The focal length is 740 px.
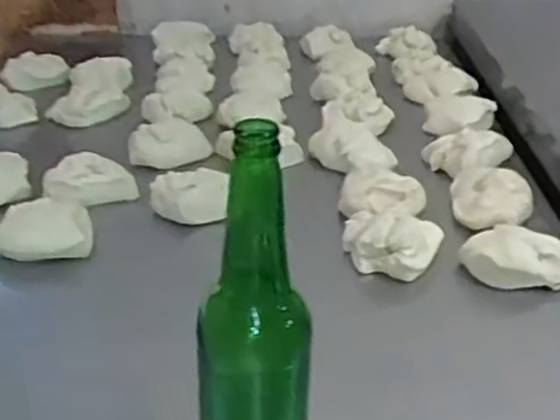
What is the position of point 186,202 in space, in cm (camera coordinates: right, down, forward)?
(-10.4, -0.9, 82.4)

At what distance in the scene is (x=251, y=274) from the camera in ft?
1.51

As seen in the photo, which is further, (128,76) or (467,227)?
(128,76)

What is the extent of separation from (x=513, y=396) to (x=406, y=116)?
49.7cm

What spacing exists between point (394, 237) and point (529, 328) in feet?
0.52

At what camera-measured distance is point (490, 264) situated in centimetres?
74.2

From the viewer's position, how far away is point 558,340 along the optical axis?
0.73 metres

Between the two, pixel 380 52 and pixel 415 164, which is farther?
pixel 380 52

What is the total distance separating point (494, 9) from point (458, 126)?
0.42 metres

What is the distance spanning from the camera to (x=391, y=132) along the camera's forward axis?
3.460 feet

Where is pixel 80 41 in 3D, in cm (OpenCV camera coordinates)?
(-37.0, -31.2, 136.7)

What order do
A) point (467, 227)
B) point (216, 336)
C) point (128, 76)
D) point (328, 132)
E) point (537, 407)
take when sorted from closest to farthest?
1. point (216, 336)
2. point (537, 407)
3. point (467, 227)
4. point (328, 132)
5. point (128, 76)

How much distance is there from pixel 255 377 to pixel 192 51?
82.7cm

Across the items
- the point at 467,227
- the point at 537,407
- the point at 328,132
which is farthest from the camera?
the point at 328,132

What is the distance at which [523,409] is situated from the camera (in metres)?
0.71

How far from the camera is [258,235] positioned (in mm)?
446

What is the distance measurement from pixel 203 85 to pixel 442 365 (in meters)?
0.58

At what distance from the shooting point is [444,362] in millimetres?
741

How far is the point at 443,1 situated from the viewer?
1555 millimetres

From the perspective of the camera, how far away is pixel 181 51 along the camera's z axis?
1203 mm

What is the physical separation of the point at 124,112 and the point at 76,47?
1.337 feet

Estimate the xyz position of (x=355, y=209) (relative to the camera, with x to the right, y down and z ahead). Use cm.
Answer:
(8.4, -0.1, 83.5)

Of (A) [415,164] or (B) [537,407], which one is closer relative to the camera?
(B) [537,407]
